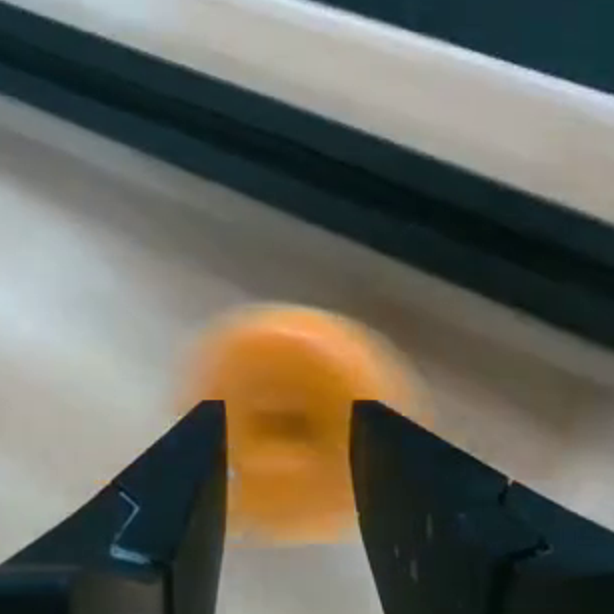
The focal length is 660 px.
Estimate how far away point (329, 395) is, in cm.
13.8
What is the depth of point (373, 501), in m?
0.100
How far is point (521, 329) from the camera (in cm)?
13.9
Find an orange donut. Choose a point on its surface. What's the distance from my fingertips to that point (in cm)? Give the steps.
Where the fingertips would meet: at (303, 440), depth ≈ 10.9 cm
Orange donut: at (289, 445), depth ≈ 14.1 cm
Forward = object depth - fingertip depth = 14.1 - 10.9 = 3.2 cm
Right of the fingertips ≈ 0.0 cm
Down from the fingertips ≈ 0.6 cm
Total distance = √(forward² + right² + down²) = √(3.2² + 0.0² + 0.6²) = 3.3 cm
